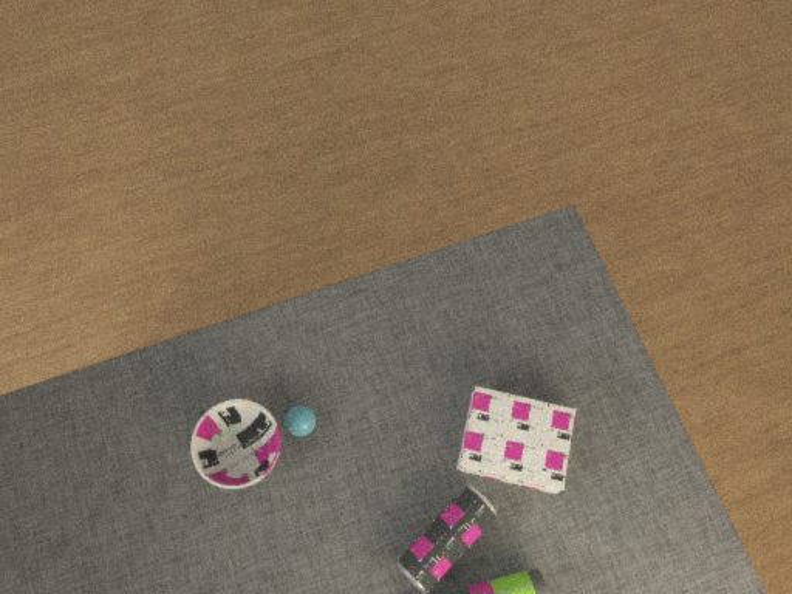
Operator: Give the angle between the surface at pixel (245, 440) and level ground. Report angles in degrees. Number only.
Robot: 0
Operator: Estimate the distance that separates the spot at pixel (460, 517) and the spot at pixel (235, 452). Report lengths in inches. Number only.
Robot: 12
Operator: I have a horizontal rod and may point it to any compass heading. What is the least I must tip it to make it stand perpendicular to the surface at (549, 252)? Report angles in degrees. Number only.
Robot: 90
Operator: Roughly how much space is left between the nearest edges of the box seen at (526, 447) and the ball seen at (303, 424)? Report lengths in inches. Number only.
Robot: 8
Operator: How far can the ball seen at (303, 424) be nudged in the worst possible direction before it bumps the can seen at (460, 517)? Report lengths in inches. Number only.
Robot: 8
